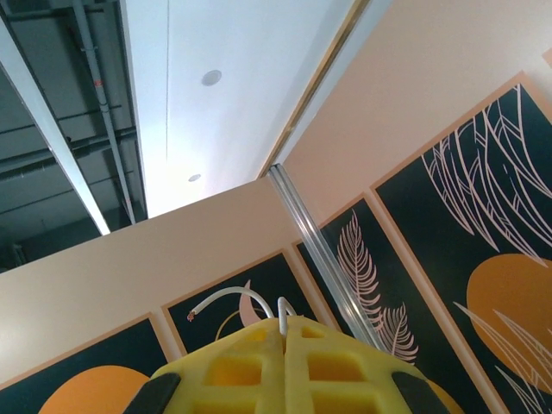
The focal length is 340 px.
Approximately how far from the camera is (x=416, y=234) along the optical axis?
0.617m

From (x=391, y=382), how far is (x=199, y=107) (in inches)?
101.02

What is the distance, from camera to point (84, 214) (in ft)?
13.774

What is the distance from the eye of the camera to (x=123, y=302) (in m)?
0.724

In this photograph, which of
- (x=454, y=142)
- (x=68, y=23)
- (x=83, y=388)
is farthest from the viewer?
(x=68, y=23)

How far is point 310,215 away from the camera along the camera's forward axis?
0.903 metres

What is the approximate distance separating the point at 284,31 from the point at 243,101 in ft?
2.120

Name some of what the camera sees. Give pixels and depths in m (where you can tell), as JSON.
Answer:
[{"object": "cable", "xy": [228, 291]}, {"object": "white ceiling", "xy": [251, 44], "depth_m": 2.125}]

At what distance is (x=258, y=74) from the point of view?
245.1cm

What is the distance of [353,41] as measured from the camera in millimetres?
2650

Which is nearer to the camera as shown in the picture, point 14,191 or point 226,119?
point 226,119

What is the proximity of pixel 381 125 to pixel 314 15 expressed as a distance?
1.947m

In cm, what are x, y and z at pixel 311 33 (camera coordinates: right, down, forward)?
(24.9, -122.4, 233.7)

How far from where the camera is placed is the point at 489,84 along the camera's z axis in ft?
1.392

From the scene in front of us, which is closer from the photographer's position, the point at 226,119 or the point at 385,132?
the point at 385,132

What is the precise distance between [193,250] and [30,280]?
0.329m

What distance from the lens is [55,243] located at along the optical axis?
4041 millimetres

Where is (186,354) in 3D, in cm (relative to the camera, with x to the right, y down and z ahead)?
(-19.2, 30.9, 73.2)
